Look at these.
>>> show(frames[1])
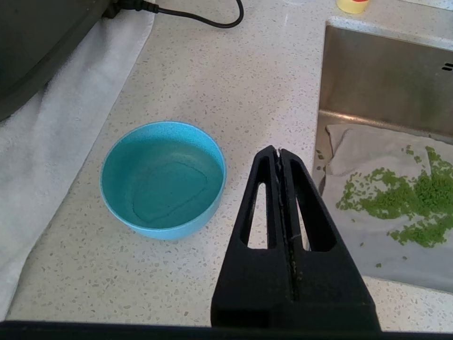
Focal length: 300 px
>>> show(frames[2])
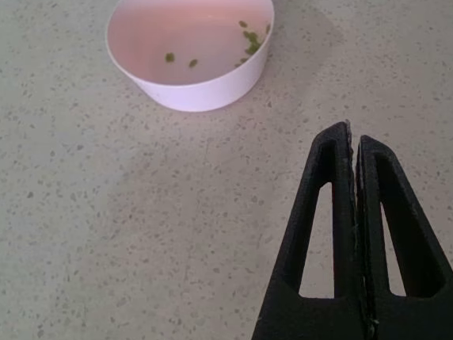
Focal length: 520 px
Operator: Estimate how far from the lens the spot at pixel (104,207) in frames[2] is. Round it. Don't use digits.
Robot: thirty-five centimetres
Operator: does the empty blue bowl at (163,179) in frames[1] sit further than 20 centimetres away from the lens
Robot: yes
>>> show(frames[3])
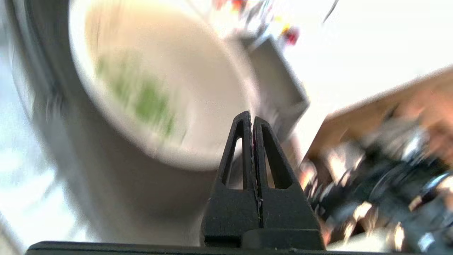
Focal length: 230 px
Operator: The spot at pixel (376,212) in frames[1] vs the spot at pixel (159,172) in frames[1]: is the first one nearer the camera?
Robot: no
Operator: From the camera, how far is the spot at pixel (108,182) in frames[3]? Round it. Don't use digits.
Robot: thirty-one centimetres
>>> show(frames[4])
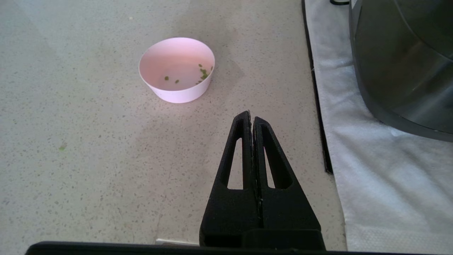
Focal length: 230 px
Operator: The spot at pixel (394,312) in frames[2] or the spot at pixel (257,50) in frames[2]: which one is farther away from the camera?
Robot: the spot at pixel (257,50) in frames[2]
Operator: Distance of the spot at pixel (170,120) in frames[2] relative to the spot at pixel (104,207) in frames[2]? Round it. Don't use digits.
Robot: eight centimetres
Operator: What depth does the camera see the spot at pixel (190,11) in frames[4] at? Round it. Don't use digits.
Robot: fifty-one centimetres
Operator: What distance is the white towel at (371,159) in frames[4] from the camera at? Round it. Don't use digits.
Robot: thirty-three centimetres
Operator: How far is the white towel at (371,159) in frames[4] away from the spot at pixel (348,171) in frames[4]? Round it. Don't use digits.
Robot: four centimetres
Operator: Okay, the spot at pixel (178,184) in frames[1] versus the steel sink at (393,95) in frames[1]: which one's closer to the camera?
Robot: the spot at pixel (178,184) in frames[1]
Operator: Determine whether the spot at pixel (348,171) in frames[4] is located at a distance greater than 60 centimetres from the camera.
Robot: no
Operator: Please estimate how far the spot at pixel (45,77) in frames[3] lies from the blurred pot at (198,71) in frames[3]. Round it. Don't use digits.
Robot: twenty-one centimetres
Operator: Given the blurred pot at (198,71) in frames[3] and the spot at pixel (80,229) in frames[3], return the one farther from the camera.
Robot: the blurred pot at (198,71) in frames[3]
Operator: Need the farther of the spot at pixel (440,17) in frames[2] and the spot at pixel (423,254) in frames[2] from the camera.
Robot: the spot at pixel (440,17) in frames[2]
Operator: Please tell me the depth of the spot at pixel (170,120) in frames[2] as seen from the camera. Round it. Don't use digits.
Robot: thirty-eight centimetres
